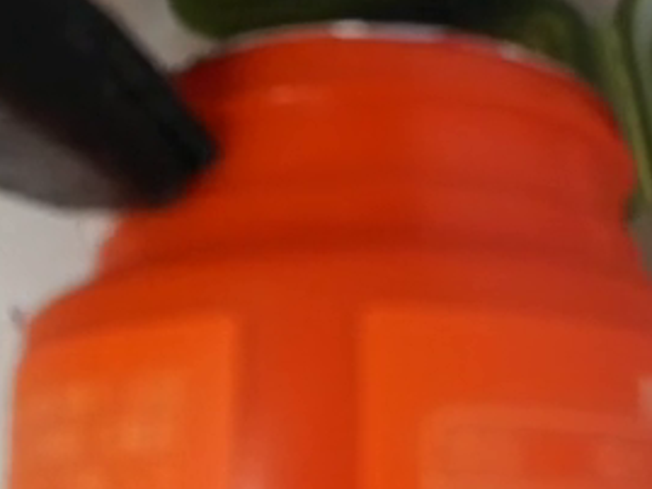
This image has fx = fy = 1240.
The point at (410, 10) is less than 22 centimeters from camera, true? yes
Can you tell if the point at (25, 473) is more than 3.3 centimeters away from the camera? yes
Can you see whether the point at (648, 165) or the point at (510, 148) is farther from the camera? the point at (648, 165)
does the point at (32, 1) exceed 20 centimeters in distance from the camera no
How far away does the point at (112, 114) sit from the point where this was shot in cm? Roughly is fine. around 7 centimeters
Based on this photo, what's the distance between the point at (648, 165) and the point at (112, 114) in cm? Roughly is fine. around 7 centimeters
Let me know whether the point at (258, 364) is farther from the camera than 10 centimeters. no
